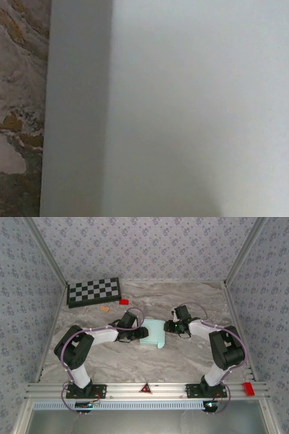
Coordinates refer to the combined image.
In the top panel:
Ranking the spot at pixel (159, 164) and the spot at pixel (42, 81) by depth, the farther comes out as the spot at pixel (42, 81).
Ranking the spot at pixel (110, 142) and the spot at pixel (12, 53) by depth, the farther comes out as the spot at pixel (12, 53).
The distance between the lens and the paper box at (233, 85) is 9.2 cm.
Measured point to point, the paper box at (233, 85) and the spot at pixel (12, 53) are 6.2 cm apart.
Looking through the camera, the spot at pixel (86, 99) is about 7.5 cm away.
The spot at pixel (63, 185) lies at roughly 8.3 cm from the camera.
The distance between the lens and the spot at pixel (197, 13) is 8.3 cm.
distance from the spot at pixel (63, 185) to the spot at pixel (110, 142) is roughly 2.2 cm
